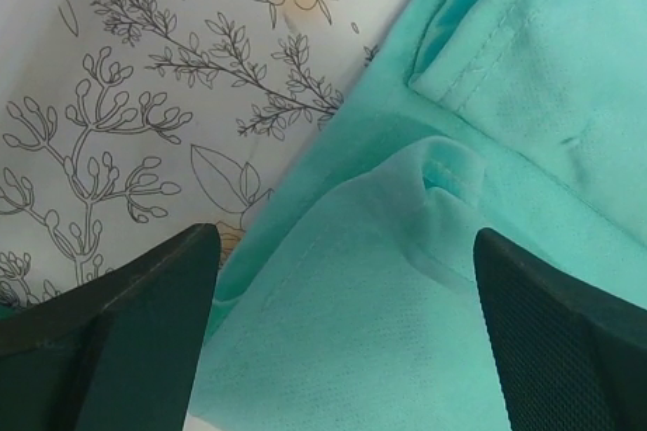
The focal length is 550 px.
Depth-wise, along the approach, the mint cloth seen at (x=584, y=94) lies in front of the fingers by 0.05 m.
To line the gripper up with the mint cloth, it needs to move 0.08 m right.
